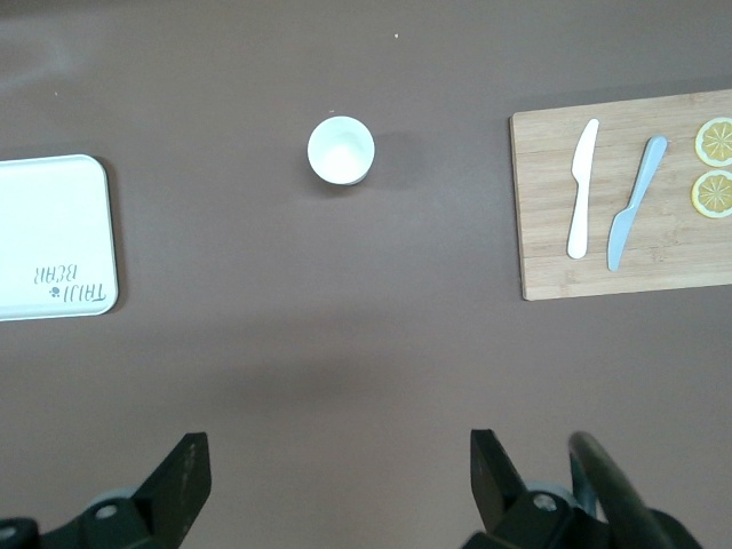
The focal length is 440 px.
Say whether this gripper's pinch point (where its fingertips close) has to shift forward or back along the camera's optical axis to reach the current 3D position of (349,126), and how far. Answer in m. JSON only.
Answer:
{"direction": "forward", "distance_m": 0.355}

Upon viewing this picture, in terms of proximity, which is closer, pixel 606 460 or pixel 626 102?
pixel 606 460

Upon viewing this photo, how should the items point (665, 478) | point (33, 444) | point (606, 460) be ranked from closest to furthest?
1. point (606, 460)
2. point (665, 478)
3. point (33, 444)

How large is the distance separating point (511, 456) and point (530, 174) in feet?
1.23

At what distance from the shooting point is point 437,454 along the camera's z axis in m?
0.60

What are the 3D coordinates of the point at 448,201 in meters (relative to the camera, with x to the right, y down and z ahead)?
(0.105, -0.097, 0.579)

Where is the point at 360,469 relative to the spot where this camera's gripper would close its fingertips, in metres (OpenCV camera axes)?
(0.000, 0.206, 0.443)

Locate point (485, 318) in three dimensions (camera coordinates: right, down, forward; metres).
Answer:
(0.154, 0.056, 0.584)

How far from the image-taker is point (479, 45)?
1.851 ft

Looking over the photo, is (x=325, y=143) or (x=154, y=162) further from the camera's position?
(x=154, y=162)

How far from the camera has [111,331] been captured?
2.033 ft

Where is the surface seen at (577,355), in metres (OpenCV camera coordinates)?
(0.273, 0.104, 0.578)

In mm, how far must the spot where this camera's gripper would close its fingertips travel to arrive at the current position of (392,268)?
432

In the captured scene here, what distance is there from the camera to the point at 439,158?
0.58 m

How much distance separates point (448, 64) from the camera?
0.57m

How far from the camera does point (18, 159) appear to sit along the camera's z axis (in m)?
0.61

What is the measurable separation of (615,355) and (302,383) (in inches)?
16.43

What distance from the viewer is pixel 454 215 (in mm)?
579

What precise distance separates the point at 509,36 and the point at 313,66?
10.03 inches

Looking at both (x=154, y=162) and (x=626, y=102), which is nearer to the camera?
(x=626, y=102)

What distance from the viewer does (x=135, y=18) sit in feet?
1.94

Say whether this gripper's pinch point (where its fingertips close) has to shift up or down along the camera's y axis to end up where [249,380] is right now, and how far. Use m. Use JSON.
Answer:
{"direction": "down", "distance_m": 0.084}

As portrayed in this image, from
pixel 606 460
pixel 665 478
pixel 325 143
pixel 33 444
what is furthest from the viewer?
pixel 33 444

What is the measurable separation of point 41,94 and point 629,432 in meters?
0.92

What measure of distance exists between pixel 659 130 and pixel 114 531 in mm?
654

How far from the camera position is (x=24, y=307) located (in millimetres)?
621

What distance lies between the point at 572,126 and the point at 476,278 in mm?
223
